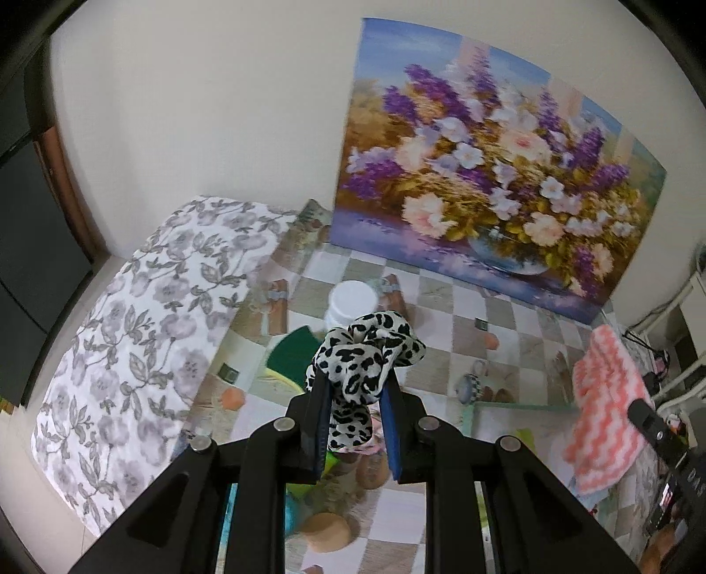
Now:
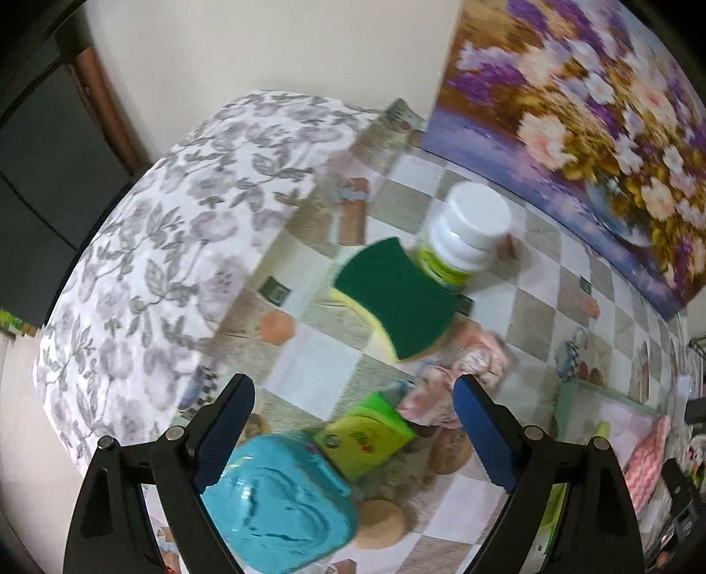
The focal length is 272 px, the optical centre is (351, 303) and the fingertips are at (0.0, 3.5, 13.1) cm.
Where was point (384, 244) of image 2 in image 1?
[299, 332]
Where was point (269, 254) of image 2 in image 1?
[221, 347]
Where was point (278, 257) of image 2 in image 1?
[227, 348]
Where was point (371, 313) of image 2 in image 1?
[295, 382]
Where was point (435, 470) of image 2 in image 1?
[363, 486]
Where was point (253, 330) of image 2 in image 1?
[217, 401]
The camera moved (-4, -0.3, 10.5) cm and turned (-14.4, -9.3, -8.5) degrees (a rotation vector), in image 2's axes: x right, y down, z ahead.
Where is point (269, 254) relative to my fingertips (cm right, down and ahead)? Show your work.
In image 1: (221, 347)
Lens distortion: small
Without the rotation = (221, 347) rotated by (14.4, 9.3, 8.5) degrees = (272, 262)
Shift in y = 262 − 254 = 8 px, too small to triangulate
Depth by eye ≈ 23.9 cm
Right of the camera ≈ -7.5 cm
Down from the camera ≈ -4.5 cm
Offset = (right, down, depth) − fingertips = (-7.5, -4.5, 23.9) − (0.0, 3.5, 13.1) = (-7.5, -8.0, 10.8) cm
If I closed now, would that point be between the fingertips? no
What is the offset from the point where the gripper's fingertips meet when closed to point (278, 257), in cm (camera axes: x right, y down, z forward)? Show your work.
In image 1: (227, 348)
Lens distortion: small
Without the rotation = (227, 348) rotated by (14.4, 9.3, 8.5) degrees = (277, 264)
Shift in y = 264 − 257 = 7 px, too small to triangulate
Depth by eye ≈ 24.4 cm
Right of the camera ≈ -6.9 cm
Down from the camera ≈ -4.3 cm
Offset = (right, down, depth) − fingertips = (-6.9, -4.3, 24.4) − (0.0, 3.5, 13.1) = (-6.9, -7.8, 11.3) cm
If I closed now, would that point be between the fingertips? no
